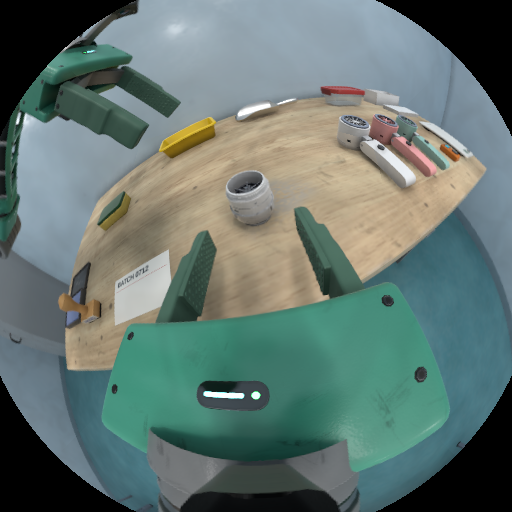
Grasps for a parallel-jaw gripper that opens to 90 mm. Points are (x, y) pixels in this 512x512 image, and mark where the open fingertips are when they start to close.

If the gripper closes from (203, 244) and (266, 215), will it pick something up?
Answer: No

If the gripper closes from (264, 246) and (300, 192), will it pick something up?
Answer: No

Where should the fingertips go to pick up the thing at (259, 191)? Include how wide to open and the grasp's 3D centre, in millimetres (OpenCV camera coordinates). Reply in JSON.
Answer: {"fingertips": [[222, 215], [283, 194]], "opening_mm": 72, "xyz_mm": [-4, -57, 182]}

